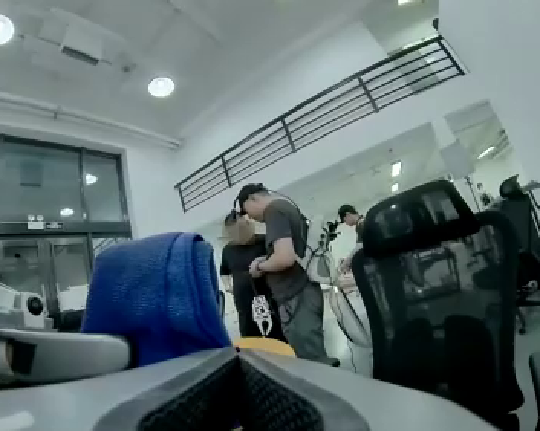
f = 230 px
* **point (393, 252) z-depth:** 2.4 ft
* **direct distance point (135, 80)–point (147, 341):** 18.4 ft
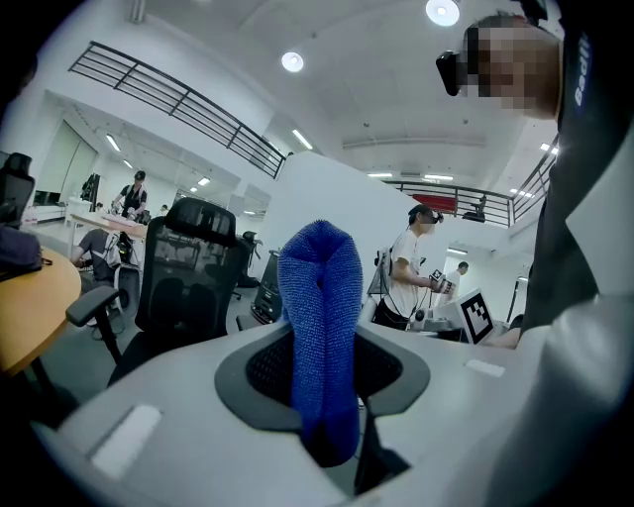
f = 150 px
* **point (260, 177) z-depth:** 11.3 ft
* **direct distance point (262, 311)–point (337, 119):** 19.1 ft
